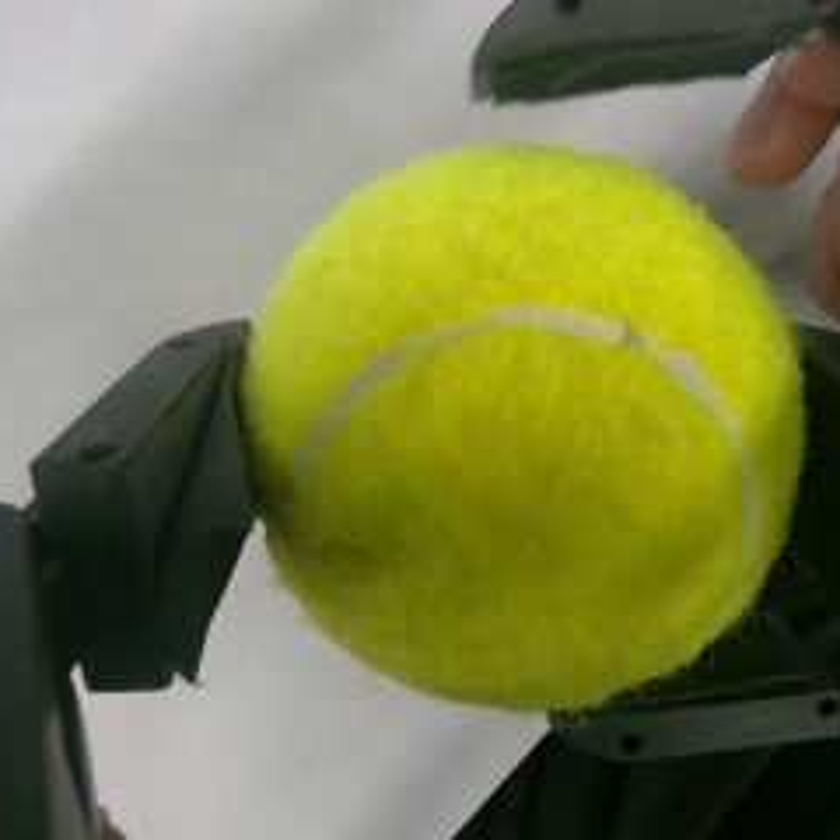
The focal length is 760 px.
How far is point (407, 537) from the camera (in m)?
0.083
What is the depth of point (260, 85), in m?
0.162
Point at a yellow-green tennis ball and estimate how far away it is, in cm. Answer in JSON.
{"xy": [523, 376], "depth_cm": 7.6}
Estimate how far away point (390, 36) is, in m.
0.168
